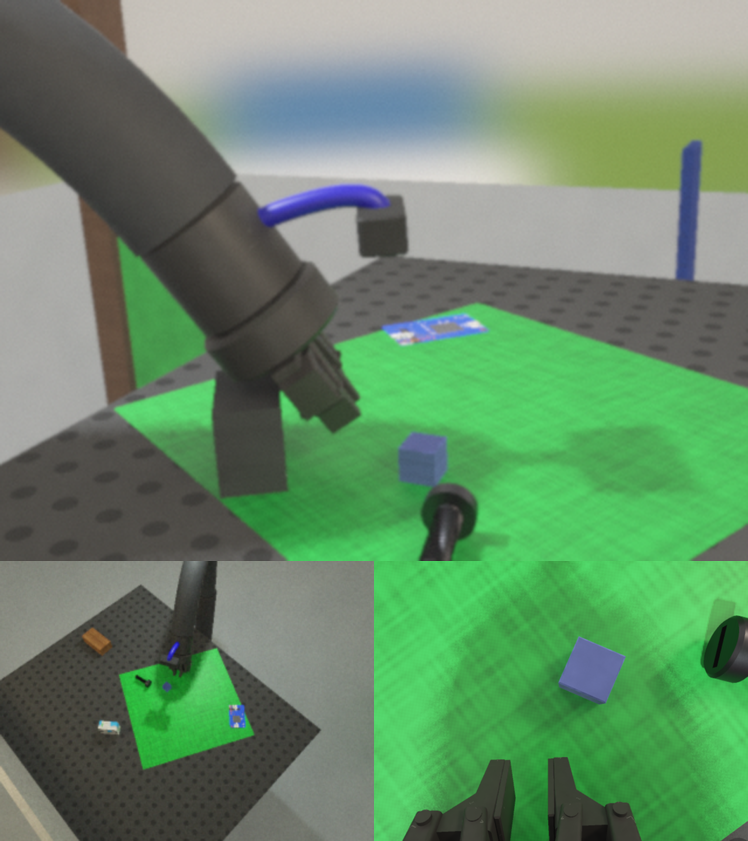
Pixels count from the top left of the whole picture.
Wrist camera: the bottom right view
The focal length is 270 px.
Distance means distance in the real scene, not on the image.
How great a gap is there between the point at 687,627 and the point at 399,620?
0.517ft

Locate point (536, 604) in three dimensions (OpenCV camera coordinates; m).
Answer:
(-0.013, -0.053, 0.146)

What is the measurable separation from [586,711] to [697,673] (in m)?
0.063

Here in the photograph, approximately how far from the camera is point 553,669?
0.474 feet

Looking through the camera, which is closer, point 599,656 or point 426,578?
point 599,656

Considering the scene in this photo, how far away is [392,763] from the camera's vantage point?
0.472 feet

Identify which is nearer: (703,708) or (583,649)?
(583,649)

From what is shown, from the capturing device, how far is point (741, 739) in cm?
14.2

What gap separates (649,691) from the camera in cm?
14.3

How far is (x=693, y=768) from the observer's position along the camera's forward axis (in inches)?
5.58

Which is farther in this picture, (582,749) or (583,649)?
(582,749)

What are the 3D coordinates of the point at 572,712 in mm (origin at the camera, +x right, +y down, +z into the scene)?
(6, 6, 143)

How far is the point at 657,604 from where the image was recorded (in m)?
0.145

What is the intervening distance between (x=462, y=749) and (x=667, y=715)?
0.111 m

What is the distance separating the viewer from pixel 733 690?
0.143 meters

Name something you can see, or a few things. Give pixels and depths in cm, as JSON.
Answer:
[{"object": "cube", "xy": [591, 671], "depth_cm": 12.1}]

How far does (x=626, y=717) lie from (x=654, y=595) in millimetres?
68

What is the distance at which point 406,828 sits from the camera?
0.467ft
